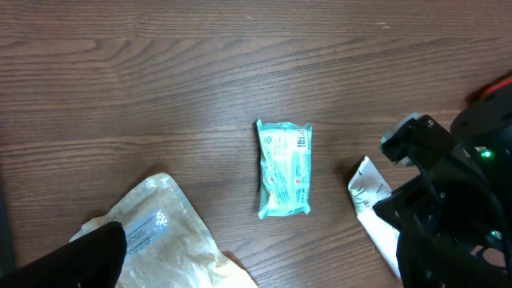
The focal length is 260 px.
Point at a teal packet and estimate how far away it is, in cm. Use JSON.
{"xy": [285, 138], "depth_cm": 34.8}
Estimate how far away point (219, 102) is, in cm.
35.4
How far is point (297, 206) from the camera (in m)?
0.351
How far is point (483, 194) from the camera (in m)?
0.189
